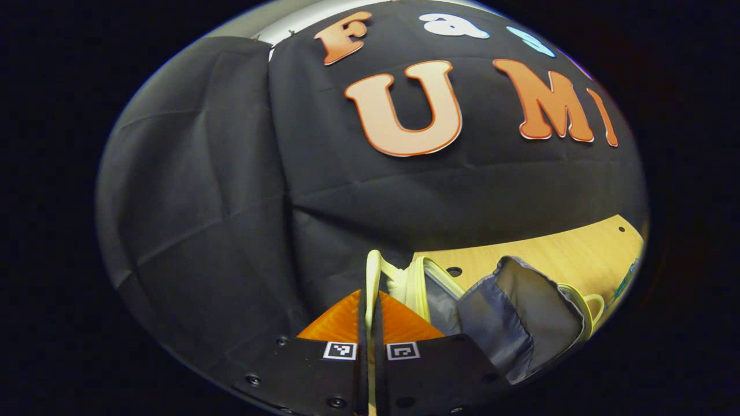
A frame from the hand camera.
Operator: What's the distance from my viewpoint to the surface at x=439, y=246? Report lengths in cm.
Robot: It's 68.5 cm away.
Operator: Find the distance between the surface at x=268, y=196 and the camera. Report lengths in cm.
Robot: Somewhere near 54.1 cm.
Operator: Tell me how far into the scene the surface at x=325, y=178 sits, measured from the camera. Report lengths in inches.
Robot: Maybe 25.1 in.
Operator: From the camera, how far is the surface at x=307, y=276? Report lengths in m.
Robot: Around 0.647 m.
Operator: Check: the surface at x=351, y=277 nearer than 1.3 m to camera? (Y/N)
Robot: Y
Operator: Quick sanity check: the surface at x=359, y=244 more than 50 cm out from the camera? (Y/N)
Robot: Y
